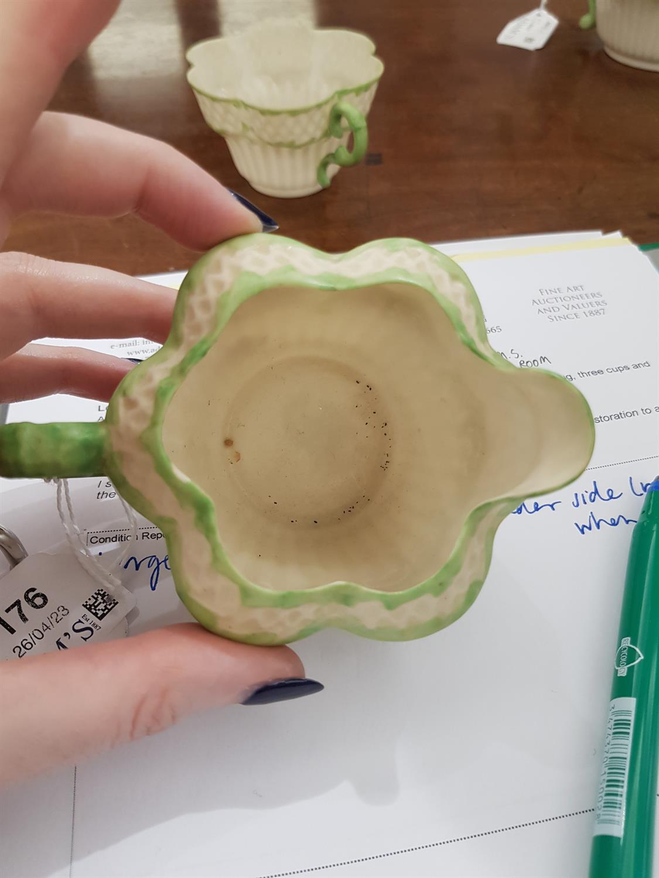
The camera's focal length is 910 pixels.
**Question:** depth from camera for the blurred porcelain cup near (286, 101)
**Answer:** It's about 378 millimetres away.

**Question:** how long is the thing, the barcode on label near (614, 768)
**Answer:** 32 millimetres, roughly.

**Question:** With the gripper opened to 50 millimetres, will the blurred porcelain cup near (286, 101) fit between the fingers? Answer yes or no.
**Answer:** no

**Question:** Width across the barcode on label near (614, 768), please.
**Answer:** Probably around 6 millimetres.

